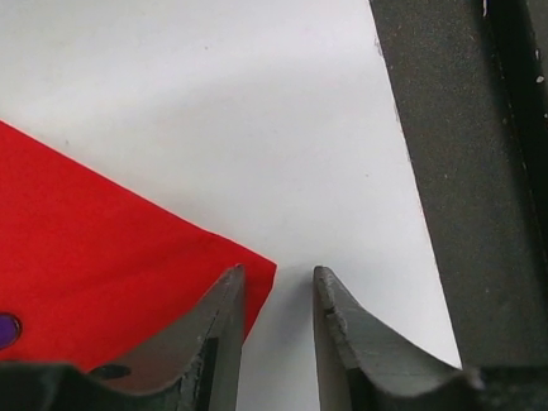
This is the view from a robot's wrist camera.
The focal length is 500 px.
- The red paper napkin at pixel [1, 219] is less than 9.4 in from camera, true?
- yes
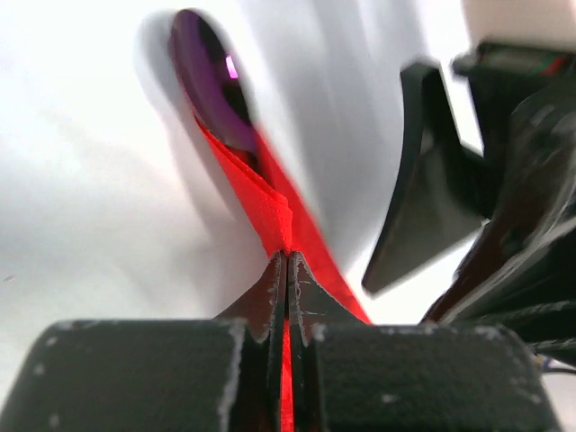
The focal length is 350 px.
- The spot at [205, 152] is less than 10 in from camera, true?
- yes
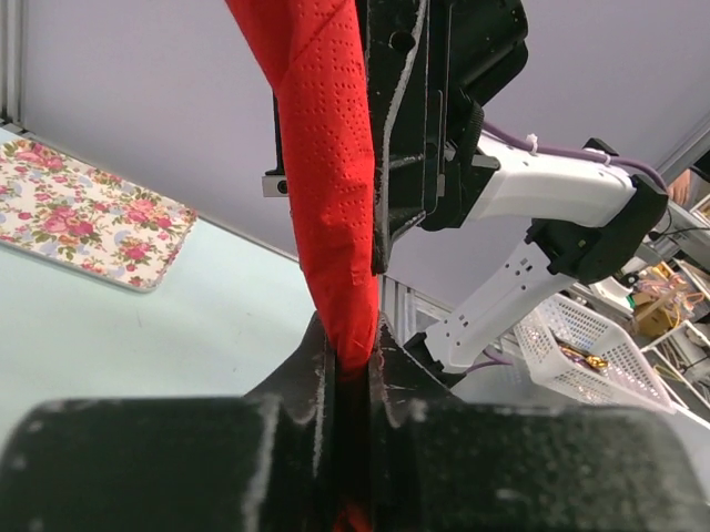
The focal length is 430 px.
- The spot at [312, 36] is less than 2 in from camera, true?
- no
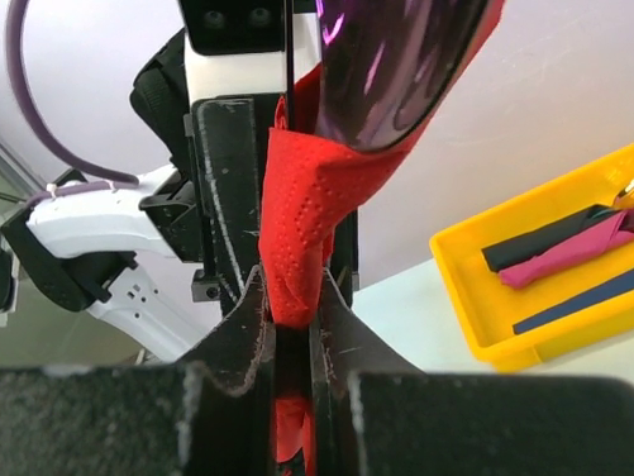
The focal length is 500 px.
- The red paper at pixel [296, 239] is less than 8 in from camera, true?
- yes
